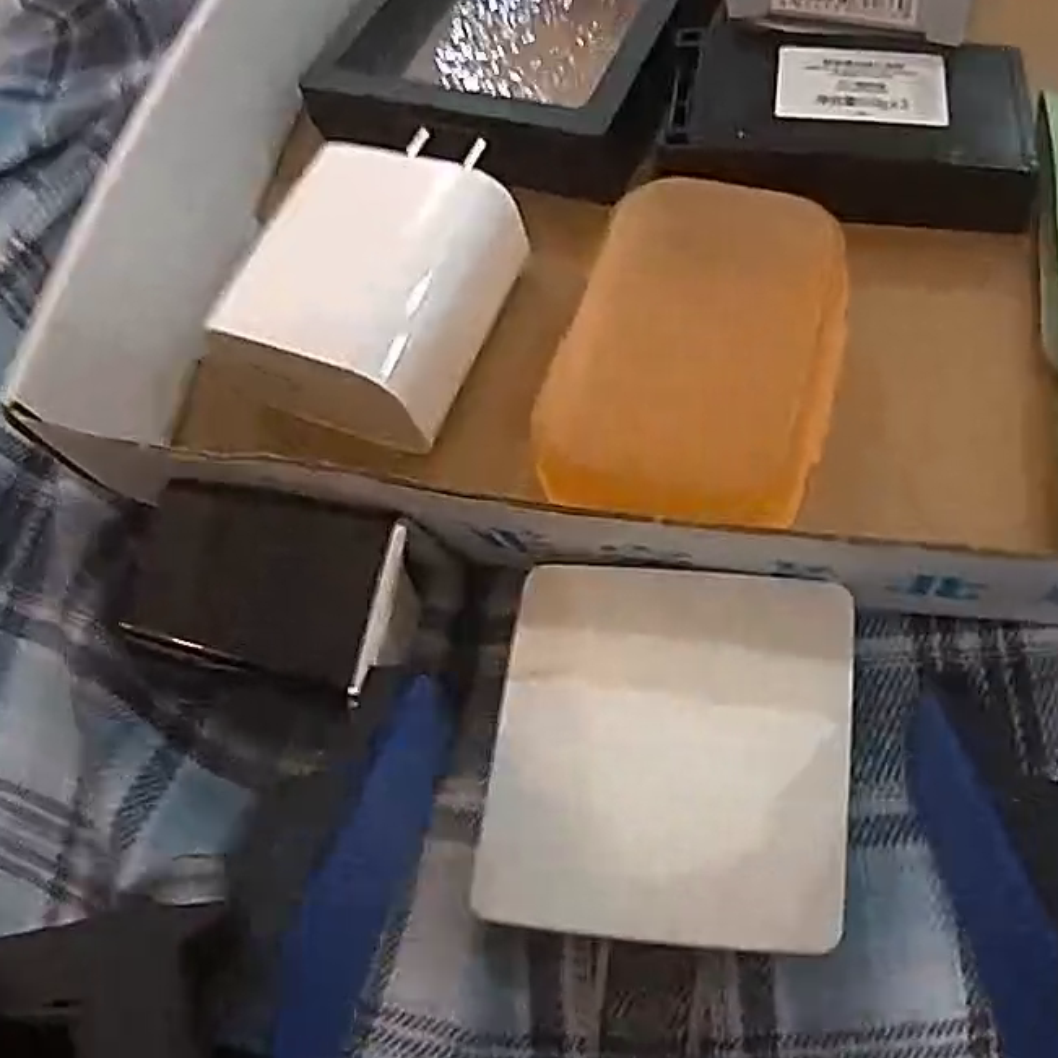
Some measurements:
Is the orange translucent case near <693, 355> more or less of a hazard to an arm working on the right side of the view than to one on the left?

more

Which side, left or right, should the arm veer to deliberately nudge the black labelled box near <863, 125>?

right

